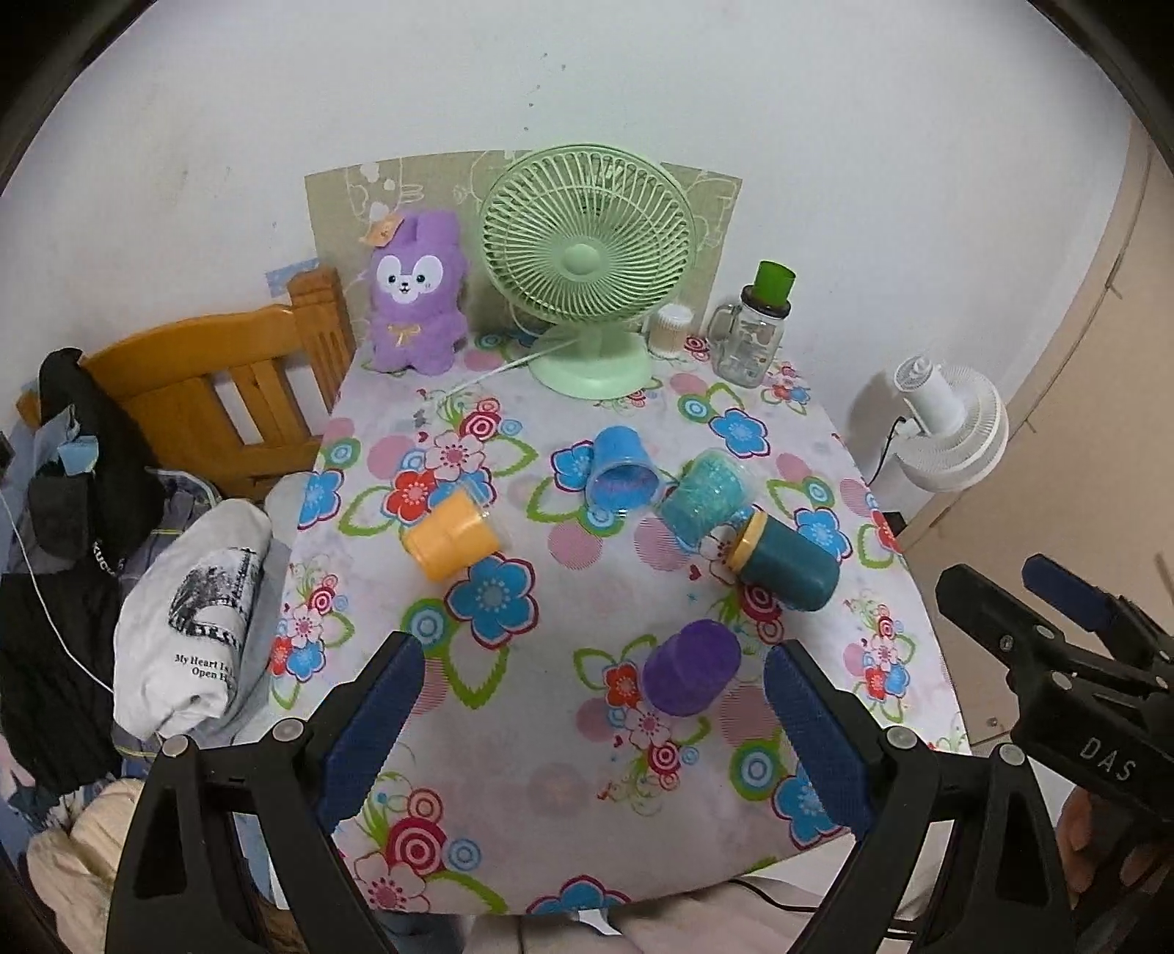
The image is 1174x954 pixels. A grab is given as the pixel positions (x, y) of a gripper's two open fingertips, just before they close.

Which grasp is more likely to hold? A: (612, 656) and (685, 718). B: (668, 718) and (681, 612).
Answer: B

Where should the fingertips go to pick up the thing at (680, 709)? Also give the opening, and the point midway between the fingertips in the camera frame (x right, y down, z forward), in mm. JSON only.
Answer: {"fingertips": [[657, 633], [726, 705]], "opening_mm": 79, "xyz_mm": [77, 121, 326]}

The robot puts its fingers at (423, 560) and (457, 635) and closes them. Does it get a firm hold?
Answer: No

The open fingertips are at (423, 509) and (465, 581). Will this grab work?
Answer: Yes

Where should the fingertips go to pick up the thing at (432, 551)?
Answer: [[425, 508], [476, 576]]

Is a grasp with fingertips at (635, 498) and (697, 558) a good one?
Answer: No

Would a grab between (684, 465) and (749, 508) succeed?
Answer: Yes

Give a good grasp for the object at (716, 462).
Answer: [[681, 465], [737, 521]]

